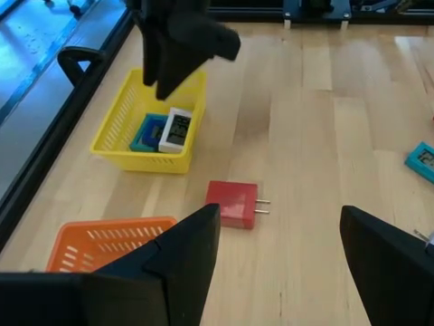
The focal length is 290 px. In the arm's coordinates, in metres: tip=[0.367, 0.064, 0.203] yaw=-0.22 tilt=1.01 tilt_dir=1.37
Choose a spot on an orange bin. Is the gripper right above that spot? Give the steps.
Orange bin: pixel (108, 244)
Going straight down, the gripper lands at: (271, 322)
Gap right in the picture ≈ -0.166 m
Gap up in the picture ≈ 0.068 m
Picture right, in the arm's axes = (cos(yaw), sin(yaw)) = (cos(-0.22), sin(-0.22)) = (0.976, -0.218)
Picture up, in the arm's axes = (-sin(yaw), cos(yaw)) = (0.218, 0.976)
Move = gap right × picture right + gap up × picture up = -0.166 × (0.976, -0.218) + 0.068 × (0.218, 0.976) = (-0.147, 0.103) m
Goal = tip + move = (0.367, 0.064) + (-0.147, 0.103) = (0.220, 0.167) m
Distance to move = √((-0.147)² + 0.103²) = 0.179 m
Lined up (within 0.02 m)? 0.179 ≥ 0.02, so no
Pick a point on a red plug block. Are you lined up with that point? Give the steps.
Red plug block: pixel (234, 204)
Going straight down, the gripper lands at: (271, 322)
Gap right in the picture ≈ -0.037 m
Gap up in the picture ≈ 0.111 m
Picture right, in the arm's axes = (cos(yaw), sin(yaw)) = (cos(-0.22), sin(-0.22)) = (0.976, -0.218)
Picture up, in the arm's axes = (-sin(yaw), cos(yaw)) = (0.218, 0.976)
Move = gap right × picture right + gap up × picture up = -0.037 × (0.976, -0.218) + 0.111 × (0.218, 0.976) = (-0.012, 0.116) m
Goal = tip + move = (0.367, 0.064) + (-0.012, 0.116) = (0.355, 0.180) m
Distance to move = √((-0.012)² + 0.116²) = 0.117 m
Lined up (within 0.02 m)? 0.117 ≥ 0.02, so no
